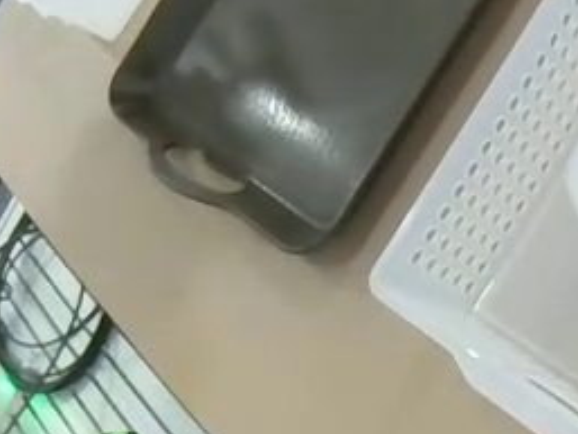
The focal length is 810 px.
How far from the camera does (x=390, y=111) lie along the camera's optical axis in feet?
1.58

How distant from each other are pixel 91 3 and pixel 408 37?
31.5 cm

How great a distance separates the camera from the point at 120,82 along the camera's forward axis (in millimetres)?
634

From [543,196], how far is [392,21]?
169 mm

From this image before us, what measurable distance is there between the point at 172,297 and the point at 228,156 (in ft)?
0.34

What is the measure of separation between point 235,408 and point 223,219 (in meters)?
0.13

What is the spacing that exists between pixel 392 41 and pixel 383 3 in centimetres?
3.3

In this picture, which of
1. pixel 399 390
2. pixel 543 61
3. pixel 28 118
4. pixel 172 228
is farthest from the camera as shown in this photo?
pixel 28 118

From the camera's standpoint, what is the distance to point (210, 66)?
0.61 m

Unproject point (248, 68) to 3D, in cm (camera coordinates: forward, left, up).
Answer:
(57.7, 3.0, 10.6)

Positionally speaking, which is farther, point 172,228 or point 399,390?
point 172,228

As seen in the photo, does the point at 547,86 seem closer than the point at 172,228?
Yes

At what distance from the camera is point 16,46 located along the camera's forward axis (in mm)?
850

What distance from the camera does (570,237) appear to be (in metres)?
0.39

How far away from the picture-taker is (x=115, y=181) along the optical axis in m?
0.64

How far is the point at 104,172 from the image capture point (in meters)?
0.66

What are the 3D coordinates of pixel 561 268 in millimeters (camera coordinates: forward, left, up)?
(384, -134, -25)

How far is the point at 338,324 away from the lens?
46.1 cm

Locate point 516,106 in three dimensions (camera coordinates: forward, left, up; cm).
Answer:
(36.0, -10.3, 5.1)

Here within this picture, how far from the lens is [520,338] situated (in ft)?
1.27

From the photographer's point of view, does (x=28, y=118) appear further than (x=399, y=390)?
Yes

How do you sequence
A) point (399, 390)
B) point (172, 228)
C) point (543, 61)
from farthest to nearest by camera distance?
point (172, 228) > point (399, 390) > point (543, 61)

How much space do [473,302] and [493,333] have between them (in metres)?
0.02
